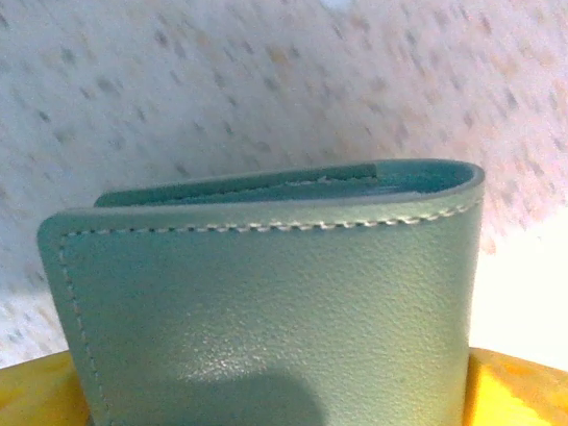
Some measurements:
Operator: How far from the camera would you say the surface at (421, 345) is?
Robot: approximately 7cm
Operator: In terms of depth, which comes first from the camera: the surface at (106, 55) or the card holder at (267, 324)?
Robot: the card holder at (267, 324)
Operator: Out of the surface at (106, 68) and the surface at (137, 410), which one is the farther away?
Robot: the surface at (106, 68)
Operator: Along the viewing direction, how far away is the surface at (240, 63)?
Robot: approximately 9cm
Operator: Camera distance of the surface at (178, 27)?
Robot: approximately 9cm
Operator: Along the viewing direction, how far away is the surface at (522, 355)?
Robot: approximately 13cm
